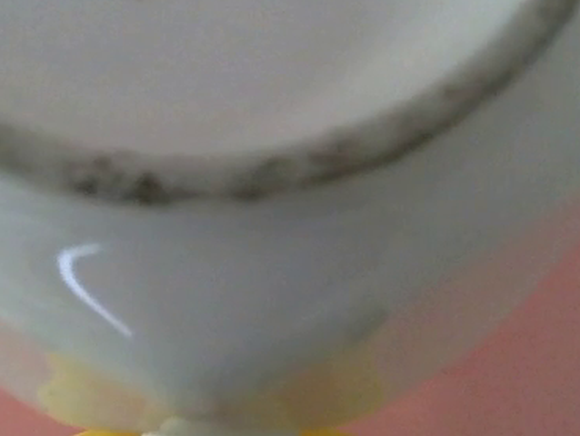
which one closer to camera, the spot at pixel (326, 249) or the spot at pixel (563, 291)?
Answer:
The spot at pixel (326, 249)
Depth to the spot at pixel (208, 118), please.
Answer:
Around 0.048 meters
What is the distance between the camera and the spot at pixel (47, 71)?
Answer:
Around 0.047 meters
